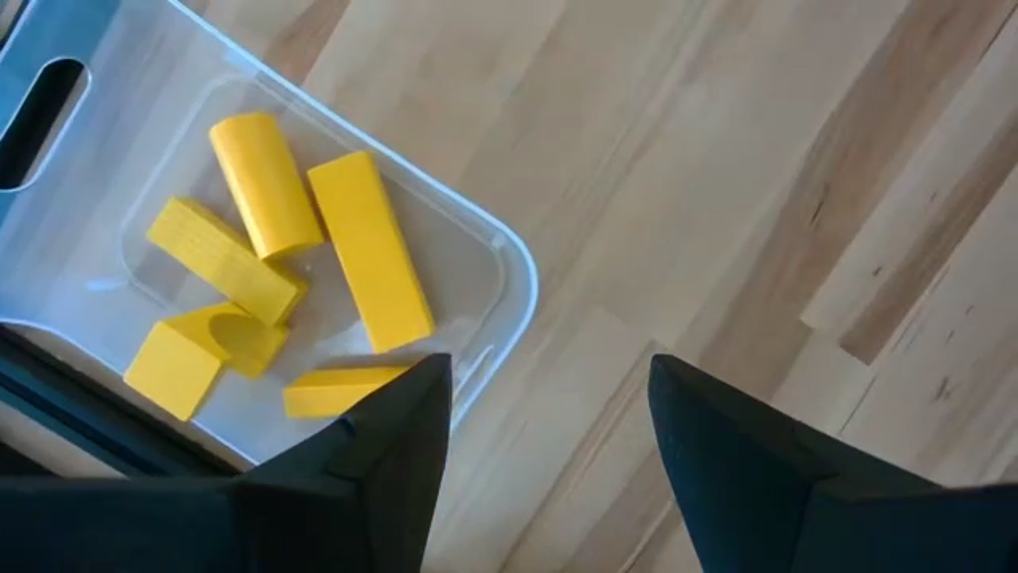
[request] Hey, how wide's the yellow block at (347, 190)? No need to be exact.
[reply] Looks like 0.03 metres.
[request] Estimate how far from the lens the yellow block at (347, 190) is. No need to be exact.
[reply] Roughly 0.23 metres from the viewpoint.
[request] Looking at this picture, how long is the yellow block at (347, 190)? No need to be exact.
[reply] About 0.09 metres, I think.
